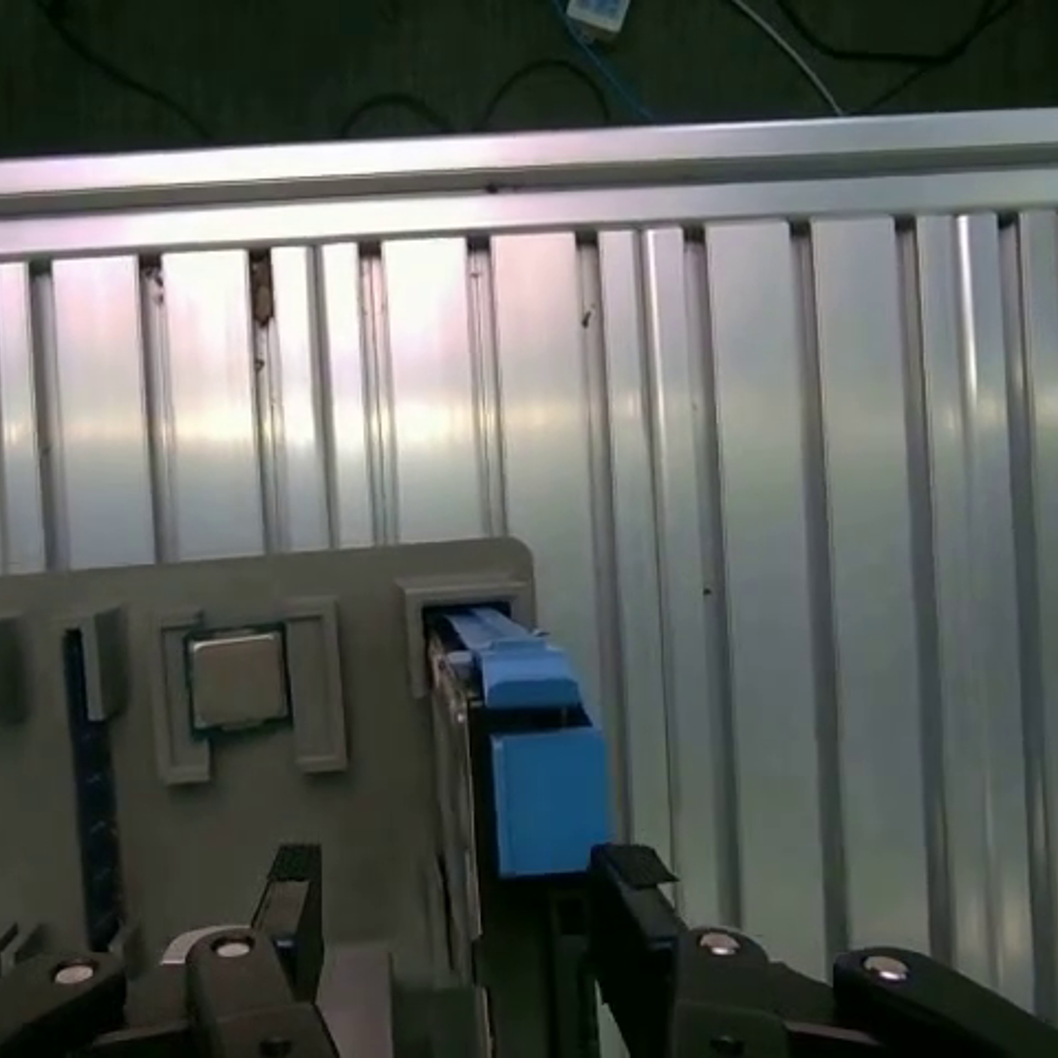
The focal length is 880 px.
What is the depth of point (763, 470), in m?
0.322
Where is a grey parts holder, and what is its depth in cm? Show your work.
Pixel: (168, 721)
Opposite edges: (239, 559), (244, 912)
Size in the image = √((244 - 239)² + (912 - 559)²) = 353 px
Actual size ≈ 12.6 cm
Depth = focal length × actual size / size in the image = 880 × 12.6 / 353 = 31.4 cm
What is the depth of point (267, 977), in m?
0.101
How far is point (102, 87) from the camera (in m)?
1.147
